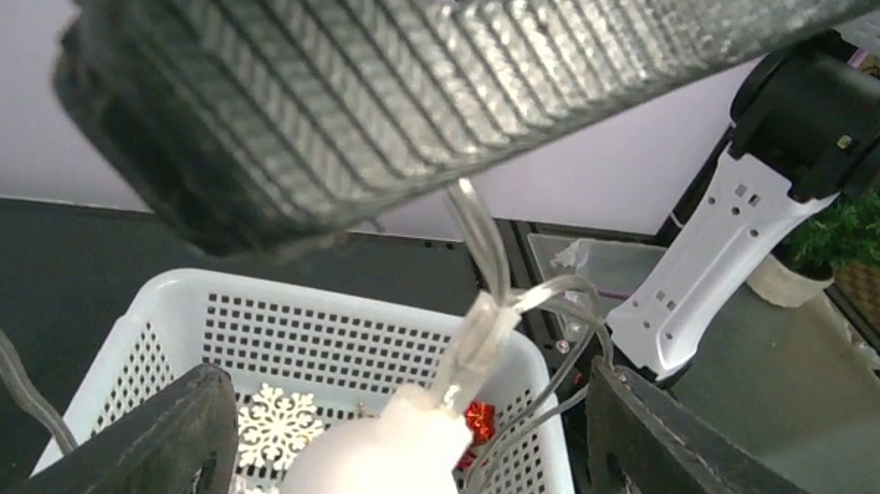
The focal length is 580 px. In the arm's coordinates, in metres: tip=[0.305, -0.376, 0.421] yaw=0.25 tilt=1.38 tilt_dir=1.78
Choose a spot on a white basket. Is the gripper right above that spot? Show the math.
White basket: at (339, 347)
Where the gripper would land: below the image
Offset right in the image ≈ 0.000 m
Offset up in the image ≈ 0.281 m
Image right, in the arm's axes = (cos(yaw), sin(yaw)) = (cos(0.25), sin(0.25)) = (0.969, 0.247)
Image up, in the arm's axes = (-sin(yaw), cos(yaw)) = (-0.247, 0.969)
Move = offset right * image right + offset up * image up = 0.000 * (0.969, 0.247) + 0.281 * (-0.247, 0.969) = (-0.069, 0.272) m
Goal = tip + move = (0.305, -0.376) + (-0.069, 0.272) = (0.236, -0.104) m
Length of the move = sqrt((-0.069)^2 + 0.272^2) = 0.281 m
Lined up (within 0.02 m)? 0.281 >= 0.02, so no
